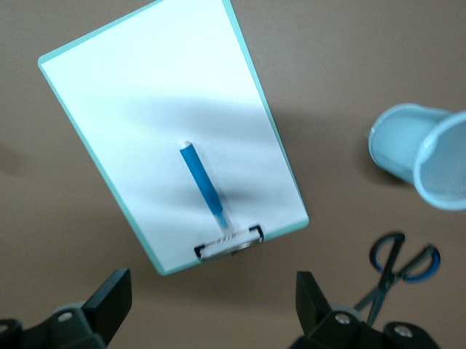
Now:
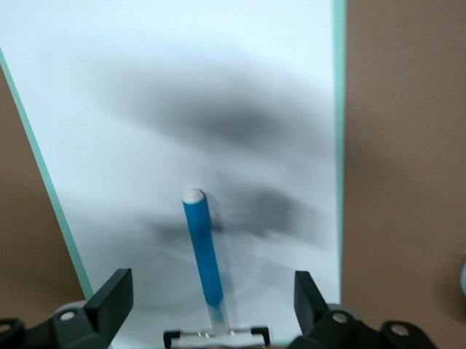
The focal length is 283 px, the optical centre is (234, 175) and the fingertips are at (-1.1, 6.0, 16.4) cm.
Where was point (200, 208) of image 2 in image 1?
[189, 150]
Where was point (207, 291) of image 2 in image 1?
[210, 204]
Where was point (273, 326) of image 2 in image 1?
[263, 223]
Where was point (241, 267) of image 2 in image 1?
[228, 185]
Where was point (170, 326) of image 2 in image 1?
[197, 242]
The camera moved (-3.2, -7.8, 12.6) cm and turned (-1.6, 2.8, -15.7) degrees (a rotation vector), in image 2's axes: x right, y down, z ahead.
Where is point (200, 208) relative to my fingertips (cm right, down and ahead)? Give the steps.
Same point in image 1: (189, 150)
Lens distortion: small
Corrected for the turn = (189, 150) rotated by (1.6, -2.8, 15.7) degrees = (184, 129)
Parallax in y = 129 - 208 = -79 px
Pixels from centre = 129 - 175 = -46 px
Depth = (focal length · move down - pixels from centre · move ahead) / parallax = (283 · (-7.8) - (-46) · 12.6) / (-79) = (-2207.4 - (-579.6)) / (-79) = -1627.8 / (-79) = 20.6 cm
Right of the camera = (x - centre x) · depth / focal length = (200 - 234) · 20.6 / 283 = -2.5 cm
Down from the camera = (y - centre y) · depth / focal length = (208 - 175) · 20.6 / 283 = 2.4 cm
Offset = (right, down, depth) - fingertips = (-2.5, 2.4, 20.6) - (-1.1, 6.0, 16.4) = (-1.4, -3.6, 4.2) cm
Would closing now pinch that exact spot? no
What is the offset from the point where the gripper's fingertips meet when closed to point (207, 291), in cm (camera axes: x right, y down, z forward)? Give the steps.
Same point in image 1: (210, 204)
Lens distortion: small
Corrected for the turn = (210, 204) rotated by (1.6, -2.8, 15.7) degrees = (190, 187)
Parallax in y = 187 - 291 = -104 px
Pixels from centre = 187 - 175 = 12 px
Depth = (focal length · move down - pixels from centre · move ahead) / parallax = (283 · (-7.8) - 12 · 12.6) / (-104) = (-2207.4 - 151.2) / (-104) = -2358.6 / (-104) = 22.7 cm
Right of the camera = (x - centre x) · depth / focal length = (207 - 234) · 22.7 / 283 = -2.2 cm
Down from the camera = (y - centre y) · depth / focal length = (291 - 175) · 22.7 / 283 = 9.3 cm
Offset = (right, down, depth) - fingertips = (-2.2, 9.3, 22.7) - (-1.1, 6.0, 16.4) = (-1.1, 3.3, 6.3) cm
Would closing now pinch that exact spot? no
